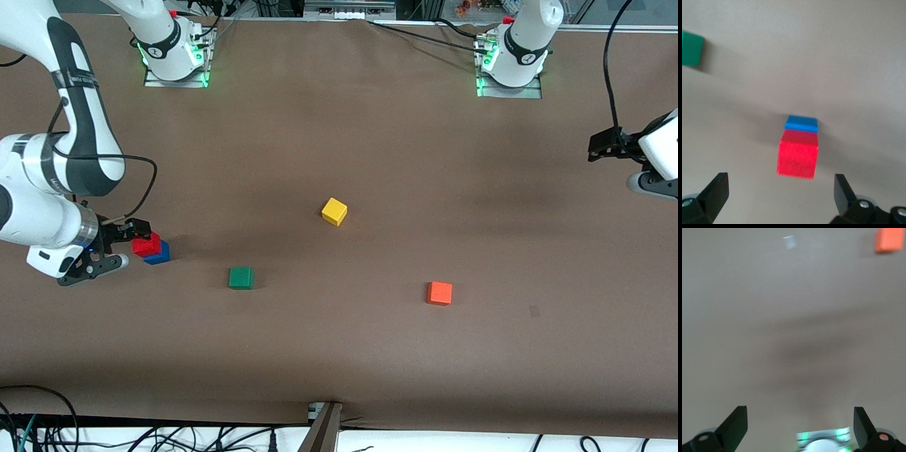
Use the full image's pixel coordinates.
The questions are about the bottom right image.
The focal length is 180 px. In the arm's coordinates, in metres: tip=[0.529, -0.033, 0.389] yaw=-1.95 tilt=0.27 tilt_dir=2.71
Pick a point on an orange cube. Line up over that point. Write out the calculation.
Orange cube: at (889, 240)
Going straight down, the gripper lands at: (810, 316)
Gap right in the picture ≈ 0.191 m
Gap up in the picture ≈ 0.188 m
Picture right, in the arm's axes = (cos(yaw), sin(yaw)) = (cos(-1.95), sin(-1.95)) = (-0.370, -0.929)
Picture up, in the arm's axes = (-sin(yaw), cos(yaw)) = (0.929, -0.370)
Move = gap right × picture right + gap up × picture up = 0.191 × (-0.370, -0.929) + 0.188 × (0.929, -0.370) = (0.104, -0.247) m
Target = tip + move = (0.529, -0.033) + (0.104, -0.247) = (0.633, -0.280) m
Distance to move = √(0.104² + (-0.247)²) = 0.268 m
Lined up to begin with (within 0.02 m)? 0.268 ≥ 0.02, so no
